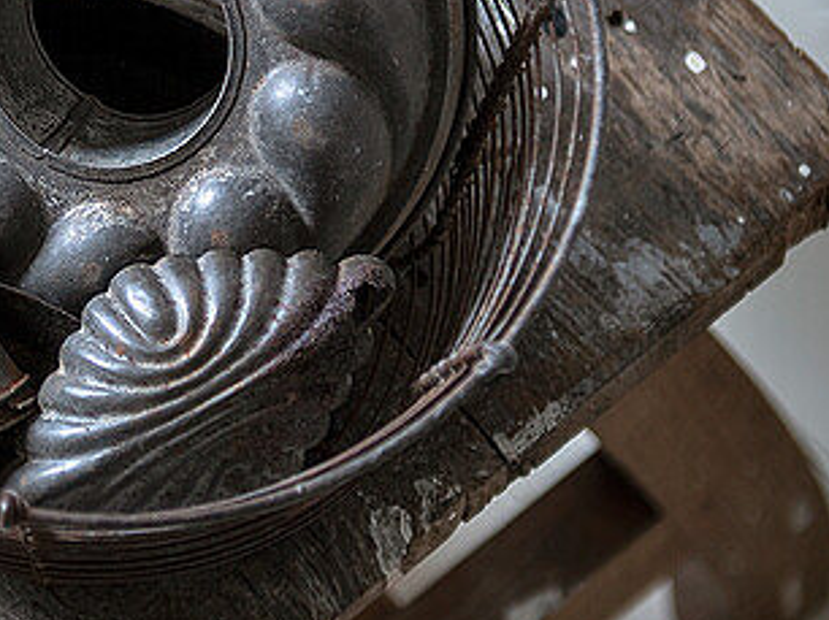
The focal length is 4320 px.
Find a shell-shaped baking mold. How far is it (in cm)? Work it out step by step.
Location: (199, 377)
Endpoints: (9, 483), (394, 277)
Apparent span = sqrt((394 - 9)**2 + (483 - 277)**2) = 437 px
Physical span ~ 11.0 cm
Distance from the camera = focal length * physical span / apparent span = 4320 * 11.0 / 437 = 108.7 cm
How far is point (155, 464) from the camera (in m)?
1.10
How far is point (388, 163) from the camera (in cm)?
111.8
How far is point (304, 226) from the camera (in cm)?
110.9
